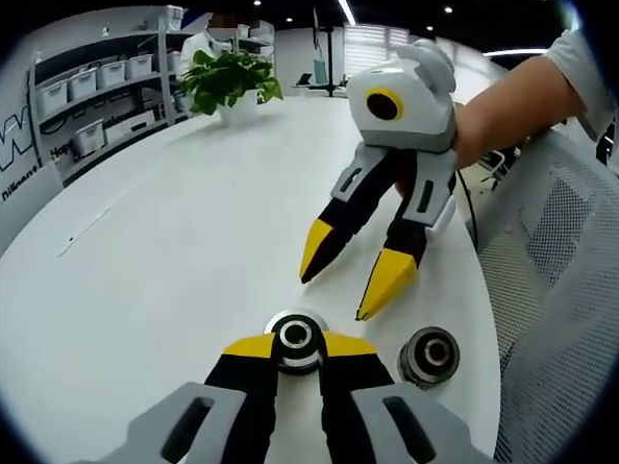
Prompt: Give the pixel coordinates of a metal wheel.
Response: column 295, row 337

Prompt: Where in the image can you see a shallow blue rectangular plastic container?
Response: shallow blue rectangular plastic container not visible

